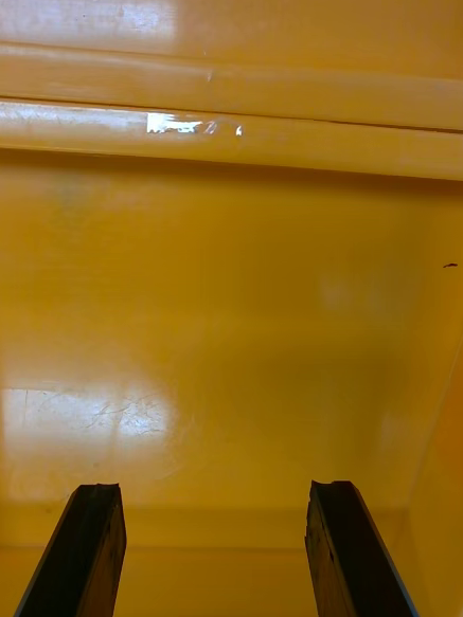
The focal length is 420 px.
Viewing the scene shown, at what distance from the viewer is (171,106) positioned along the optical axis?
13.1 centimetres

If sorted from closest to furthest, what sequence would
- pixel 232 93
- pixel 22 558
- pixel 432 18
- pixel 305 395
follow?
1. pixel 232 93
2. pixel 432 18
3. pixel 305 395
4. pixel 22 558

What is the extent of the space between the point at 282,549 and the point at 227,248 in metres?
0.228

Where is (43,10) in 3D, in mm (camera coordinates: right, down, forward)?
(-80, -127, 170)

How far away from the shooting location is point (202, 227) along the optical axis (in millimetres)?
210

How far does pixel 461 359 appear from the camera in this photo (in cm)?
25.0

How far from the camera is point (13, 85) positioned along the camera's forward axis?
0.126 meters

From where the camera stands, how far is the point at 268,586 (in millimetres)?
289

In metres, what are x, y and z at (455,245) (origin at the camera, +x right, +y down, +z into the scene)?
(0.119, -0.034, 0.224)

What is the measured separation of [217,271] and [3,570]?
0.255 m

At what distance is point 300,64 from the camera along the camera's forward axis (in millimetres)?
186

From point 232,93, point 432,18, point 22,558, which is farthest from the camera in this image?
point 22,558

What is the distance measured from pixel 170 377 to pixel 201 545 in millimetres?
142

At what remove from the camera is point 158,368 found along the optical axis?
9.47 inches

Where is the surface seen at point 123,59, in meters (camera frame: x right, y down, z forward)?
(-0.034, -0.077, 0.126)

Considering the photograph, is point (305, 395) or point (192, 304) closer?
point (192, 304)

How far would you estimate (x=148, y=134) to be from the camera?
0.135 meters

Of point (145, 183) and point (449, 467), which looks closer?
point (145, 183)

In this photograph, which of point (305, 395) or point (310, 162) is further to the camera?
point (305, 395)

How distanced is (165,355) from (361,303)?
114 millimetres

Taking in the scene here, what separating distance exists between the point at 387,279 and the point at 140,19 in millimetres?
174

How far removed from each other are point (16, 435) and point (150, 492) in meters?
0.094

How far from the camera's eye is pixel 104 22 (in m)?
0.174
